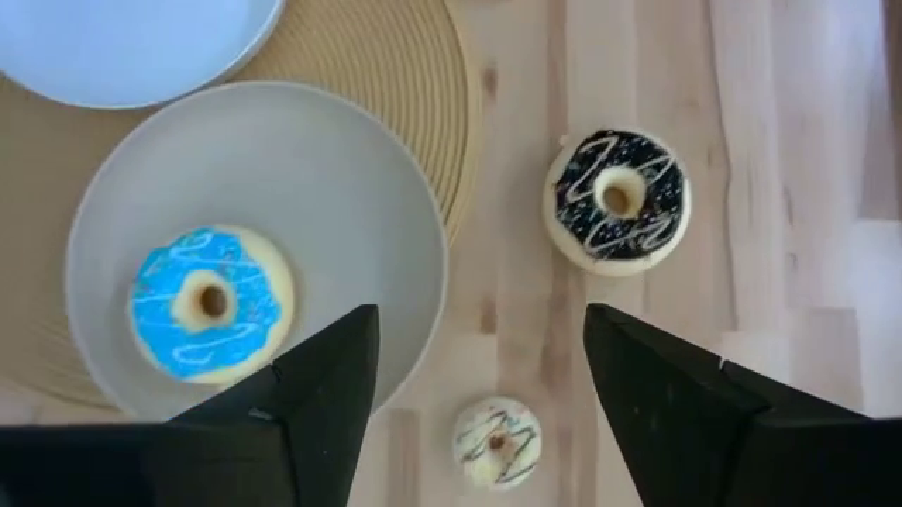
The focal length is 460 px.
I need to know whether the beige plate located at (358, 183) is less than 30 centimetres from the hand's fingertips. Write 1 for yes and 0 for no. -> 1
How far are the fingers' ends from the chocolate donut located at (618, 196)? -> about 18.2 centimetres
